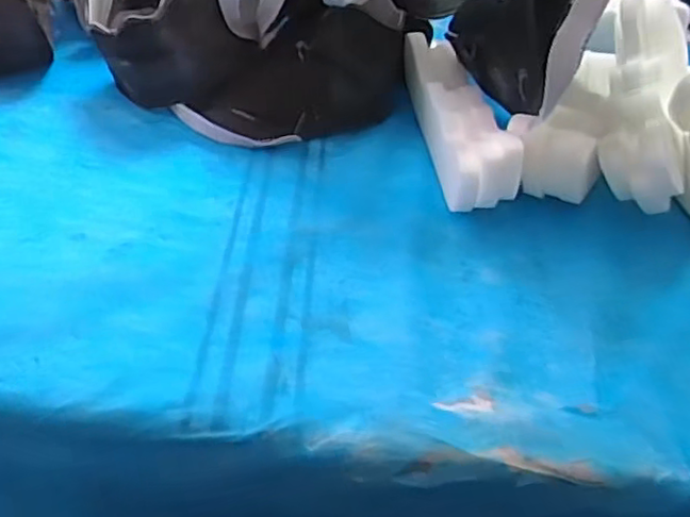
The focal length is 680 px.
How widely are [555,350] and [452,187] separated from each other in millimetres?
186

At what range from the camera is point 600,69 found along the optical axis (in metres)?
0.748

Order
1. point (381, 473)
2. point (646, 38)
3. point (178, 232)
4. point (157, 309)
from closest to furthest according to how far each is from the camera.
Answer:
1. point (381, 473)
2. point (157, 309)
3. point (178, 232)
4. point (646, 38)

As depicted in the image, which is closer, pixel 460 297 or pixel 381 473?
pixel 381 473

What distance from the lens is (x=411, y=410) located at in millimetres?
517

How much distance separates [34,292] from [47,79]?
1.164ft

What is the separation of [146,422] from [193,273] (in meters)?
0.144

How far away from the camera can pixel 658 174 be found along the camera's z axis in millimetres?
621

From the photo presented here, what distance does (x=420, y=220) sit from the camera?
678 mm

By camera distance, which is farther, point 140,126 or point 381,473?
point 140,126

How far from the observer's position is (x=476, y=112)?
69.9cm

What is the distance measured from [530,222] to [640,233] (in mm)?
98

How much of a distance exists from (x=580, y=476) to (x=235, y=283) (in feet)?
0.989

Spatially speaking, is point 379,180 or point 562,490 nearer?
point 562,490

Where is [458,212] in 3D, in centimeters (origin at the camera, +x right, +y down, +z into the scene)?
(11.1, -4.8, 68.2)

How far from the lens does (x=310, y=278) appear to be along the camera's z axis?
1.997 ft

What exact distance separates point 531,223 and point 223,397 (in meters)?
0.359

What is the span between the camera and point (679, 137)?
654 mm

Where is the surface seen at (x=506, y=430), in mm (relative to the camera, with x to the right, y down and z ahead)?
(114, 120, 513)

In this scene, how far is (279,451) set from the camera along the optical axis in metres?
0.504

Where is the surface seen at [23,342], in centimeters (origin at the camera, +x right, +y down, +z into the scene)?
(-24.8, 6.4, 52.0)

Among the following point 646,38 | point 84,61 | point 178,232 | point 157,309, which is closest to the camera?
point 157,309

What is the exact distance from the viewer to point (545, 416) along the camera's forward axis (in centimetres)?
52.7
